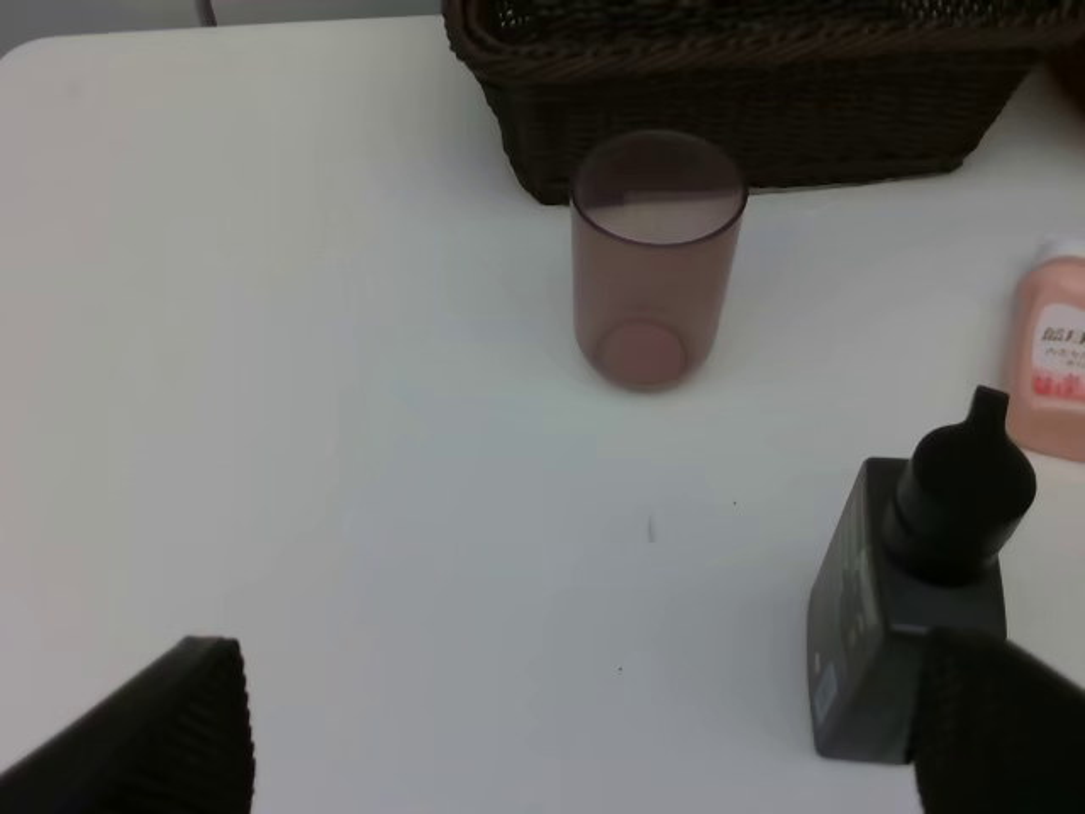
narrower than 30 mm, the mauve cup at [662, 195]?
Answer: No.
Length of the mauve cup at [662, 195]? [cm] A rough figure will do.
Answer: 10 cm.
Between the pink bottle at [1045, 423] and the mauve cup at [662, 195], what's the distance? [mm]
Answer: 175 mm.
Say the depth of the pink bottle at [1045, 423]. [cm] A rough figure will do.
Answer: 41 cm.
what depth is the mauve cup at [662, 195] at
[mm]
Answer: 398 mm.
